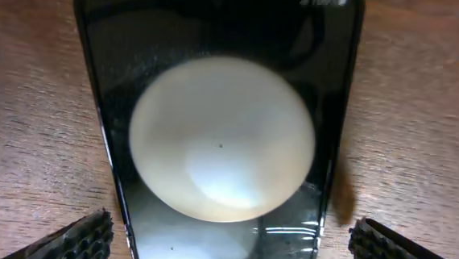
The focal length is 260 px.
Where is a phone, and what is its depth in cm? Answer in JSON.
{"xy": [291, 31], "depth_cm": 6.7}
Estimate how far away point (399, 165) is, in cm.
9.1
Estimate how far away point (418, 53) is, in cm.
7.5
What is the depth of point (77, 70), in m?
0.078
